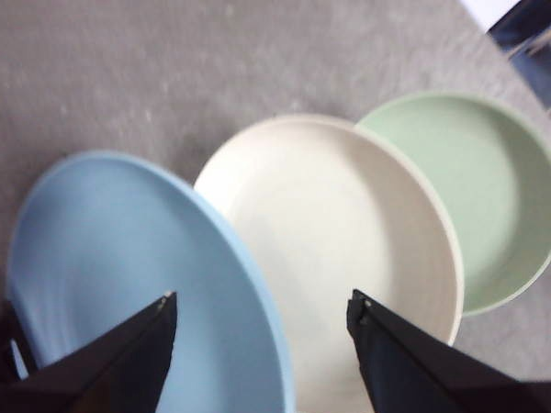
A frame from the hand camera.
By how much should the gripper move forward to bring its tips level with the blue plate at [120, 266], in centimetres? 9.1
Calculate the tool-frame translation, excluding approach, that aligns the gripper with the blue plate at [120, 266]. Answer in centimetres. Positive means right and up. -7.8, -3.2
